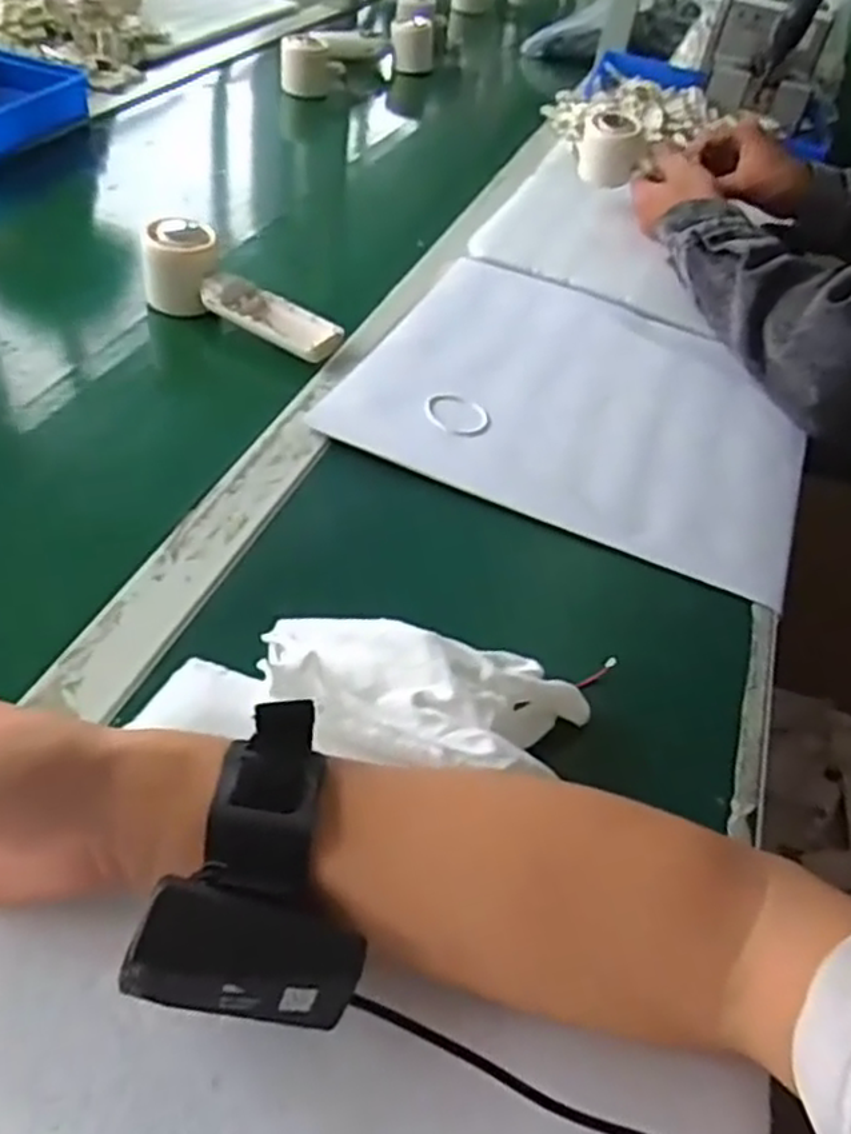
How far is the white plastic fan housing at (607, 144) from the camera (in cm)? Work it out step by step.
Endpoints: (611, 109), (611, 188)
Physical size ~ 8.1 cm
Apparent size = 188 - 109 = 79 px
Focal length ~ 850 px
Distance = focal length * physical size / apparent size = 850 * 8.1 / 79 = 87.2 cm
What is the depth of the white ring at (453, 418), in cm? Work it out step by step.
Endpoints: (424, 402), (488, 429)
Physical size ~ 4.8 cm
Apparent size = sqrt((488 - 424)**2 + (429 - 402)**2) = 69 px
Distance = focal length * physical size / apparent size = 850 * 4.8 / 69 = 59.1 cm
